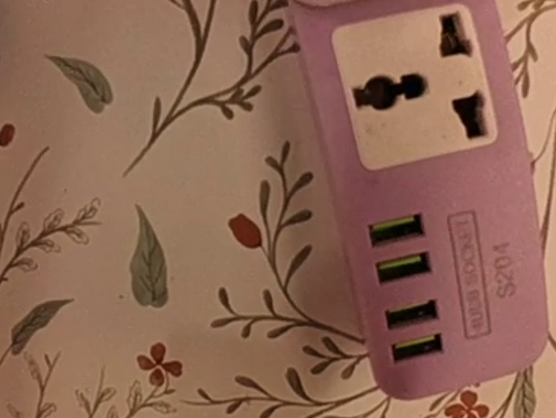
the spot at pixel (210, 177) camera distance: 5.9 inches
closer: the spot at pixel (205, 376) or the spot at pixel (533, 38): The spot at pixel (533, 38)
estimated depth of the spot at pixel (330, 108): 4.6 inches
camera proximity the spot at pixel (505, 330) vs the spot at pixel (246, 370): The spot at pixel (505, 330)
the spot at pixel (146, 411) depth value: 6.5 inches
